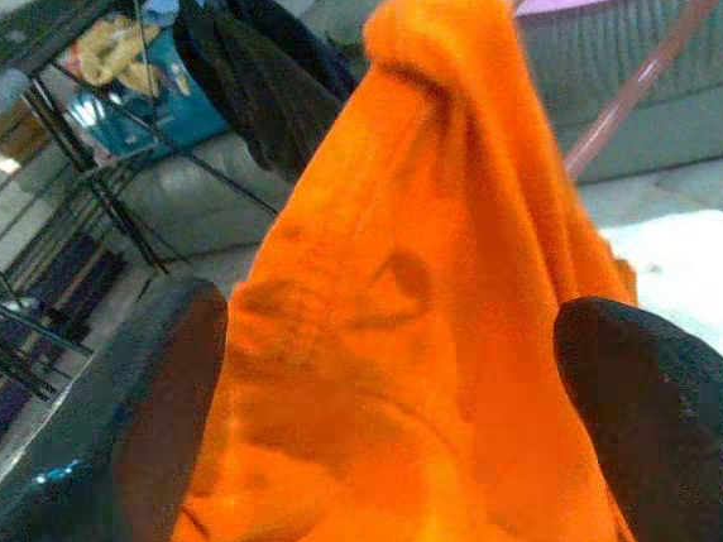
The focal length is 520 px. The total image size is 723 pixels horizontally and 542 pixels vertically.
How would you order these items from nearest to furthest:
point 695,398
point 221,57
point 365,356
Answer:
point 695,398 < point 365,356 < point 221,57

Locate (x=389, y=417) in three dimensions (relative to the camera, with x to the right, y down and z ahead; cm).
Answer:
(0.7, 3.7, 12.9)

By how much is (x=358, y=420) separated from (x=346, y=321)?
0.028 meters

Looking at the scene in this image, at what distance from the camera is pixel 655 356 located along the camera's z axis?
0.073 metres

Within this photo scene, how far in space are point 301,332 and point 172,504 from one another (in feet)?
0.144

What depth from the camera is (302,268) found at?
0.346 ft

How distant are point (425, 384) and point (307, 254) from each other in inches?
2.01

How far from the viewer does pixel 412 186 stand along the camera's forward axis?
11.1 cm

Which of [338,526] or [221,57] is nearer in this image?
[338,526]

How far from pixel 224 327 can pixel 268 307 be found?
0.010 m

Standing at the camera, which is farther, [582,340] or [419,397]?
[419,397]

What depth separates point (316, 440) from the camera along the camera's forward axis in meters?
0.121

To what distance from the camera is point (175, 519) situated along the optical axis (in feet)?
0.244

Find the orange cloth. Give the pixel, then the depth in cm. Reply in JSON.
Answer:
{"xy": [419, 308], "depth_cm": 12.5}

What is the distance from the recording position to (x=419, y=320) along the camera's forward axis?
0.412 ft

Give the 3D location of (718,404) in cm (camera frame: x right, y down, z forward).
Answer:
(4.4, 1.7, 6.3)

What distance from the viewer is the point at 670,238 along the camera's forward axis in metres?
0.978

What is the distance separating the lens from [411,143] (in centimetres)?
10.5
